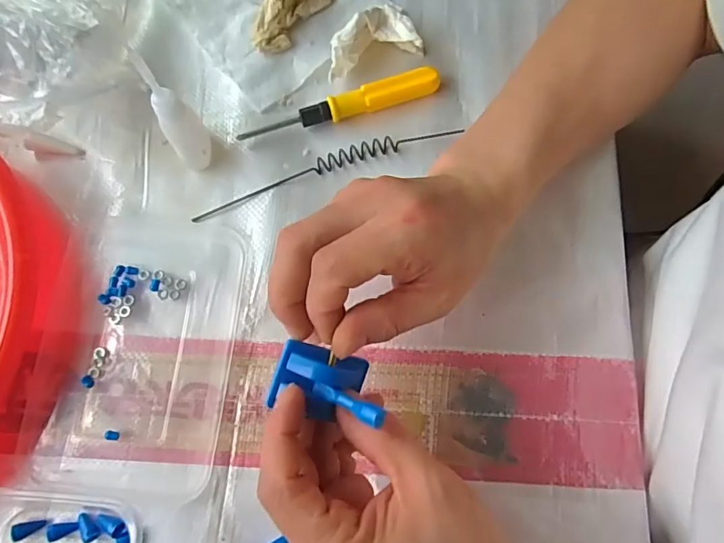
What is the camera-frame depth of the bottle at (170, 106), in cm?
30.7
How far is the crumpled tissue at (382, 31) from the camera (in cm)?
35.3
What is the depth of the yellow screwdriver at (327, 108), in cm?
34.8
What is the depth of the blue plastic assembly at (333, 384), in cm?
23.4
